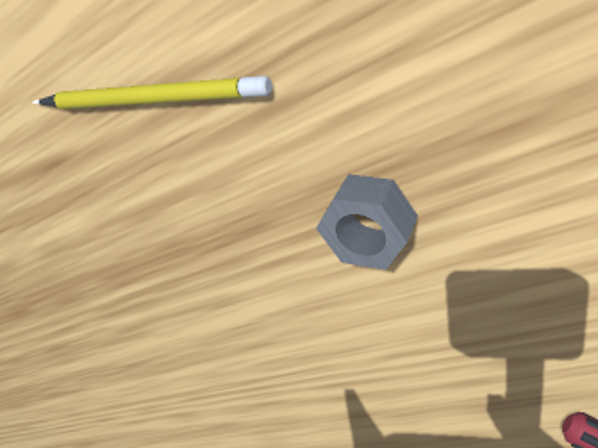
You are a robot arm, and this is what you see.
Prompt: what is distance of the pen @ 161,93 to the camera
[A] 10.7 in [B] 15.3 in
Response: [A] 10.7 in

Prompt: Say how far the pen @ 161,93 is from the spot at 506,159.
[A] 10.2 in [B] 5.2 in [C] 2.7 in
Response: [B] 5.2 in

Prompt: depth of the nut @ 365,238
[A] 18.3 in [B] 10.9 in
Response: [B] 10.9 in

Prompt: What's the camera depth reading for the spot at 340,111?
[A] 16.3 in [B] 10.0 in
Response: [B] 10.0 in

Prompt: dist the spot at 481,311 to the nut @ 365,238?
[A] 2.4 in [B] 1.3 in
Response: [A] 2.4 in

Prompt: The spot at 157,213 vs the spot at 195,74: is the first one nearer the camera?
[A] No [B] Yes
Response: [A] No

